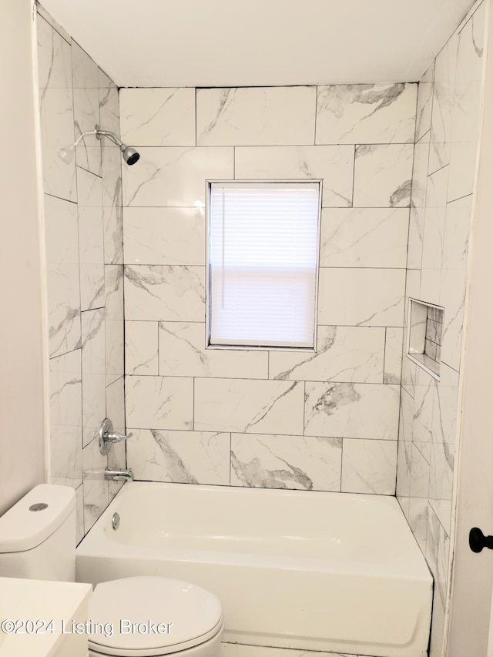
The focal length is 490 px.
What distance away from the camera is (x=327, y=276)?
8.60 ft

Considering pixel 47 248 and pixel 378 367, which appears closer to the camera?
pixel 47 248

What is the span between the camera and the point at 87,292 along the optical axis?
2223 mm

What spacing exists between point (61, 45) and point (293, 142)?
1167 mm

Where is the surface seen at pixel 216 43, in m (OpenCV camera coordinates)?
(-0.13, -1.19, 2.07)

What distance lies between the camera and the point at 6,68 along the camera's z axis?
1.53 meters

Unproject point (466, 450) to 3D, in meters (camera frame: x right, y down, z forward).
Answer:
(0.75, 0.42, 1.69)

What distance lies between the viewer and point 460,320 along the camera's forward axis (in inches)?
68.7

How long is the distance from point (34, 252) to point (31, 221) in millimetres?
105

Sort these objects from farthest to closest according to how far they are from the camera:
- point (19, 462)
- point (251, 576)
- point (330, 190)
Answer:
point (330, 190)
point (251, 576)
point (19, 462)

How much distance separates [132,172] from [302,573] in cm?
212

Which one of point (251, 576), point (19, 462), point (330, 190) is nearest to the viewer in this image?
point (19, 462)

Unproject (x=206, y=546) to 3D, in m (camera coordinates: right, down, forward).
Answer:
(-0.22, 1.19, 2.69)

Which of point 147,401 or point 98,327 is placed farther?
point 147,401

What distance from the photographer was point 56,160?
6.18 feet

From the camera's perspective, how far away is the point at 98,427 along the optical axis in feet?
7.85

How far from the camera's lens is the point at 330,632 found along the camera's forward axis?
202 centimetres

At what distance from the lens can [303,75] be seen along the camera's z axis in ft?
7.87

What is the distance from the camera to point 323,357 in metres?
2.67

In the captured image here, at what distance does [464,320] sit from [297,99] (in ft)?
4.89

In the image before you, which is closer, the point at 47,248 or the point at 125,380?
the point at 47,248

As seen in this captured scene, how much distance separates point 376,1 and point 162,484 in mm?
2476

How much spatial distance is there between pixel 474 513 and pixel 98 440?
1654 mm
